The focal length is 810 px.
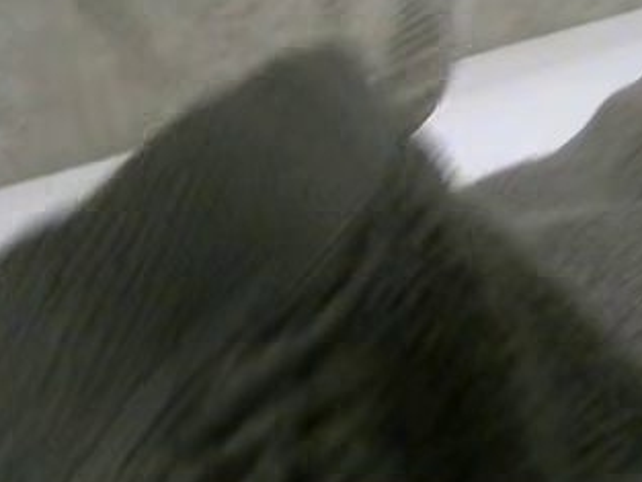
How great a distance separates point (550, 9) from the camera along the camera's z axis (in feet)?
2.494

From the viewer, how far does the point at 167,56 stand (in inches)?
24.70

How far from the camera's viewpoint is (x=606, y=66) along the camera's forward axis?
0.648 metres

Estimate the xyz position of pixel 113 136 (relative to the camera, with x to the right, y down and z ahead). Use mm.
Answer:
(-155, -80, 625)

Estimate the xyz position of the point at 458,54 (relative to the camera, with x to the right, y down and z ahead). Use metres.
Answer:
(0.128, -0.173, 0.729)

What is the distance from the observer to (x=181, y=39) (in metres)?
0.628

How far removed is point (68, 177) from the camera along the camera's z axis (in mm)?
600

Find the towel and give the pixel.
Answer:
[366,405]

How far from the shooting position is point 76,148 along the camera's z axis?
616mm

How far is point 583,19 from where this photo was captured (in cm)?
77.9

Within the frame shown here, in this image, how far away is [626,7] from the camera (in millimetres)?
798
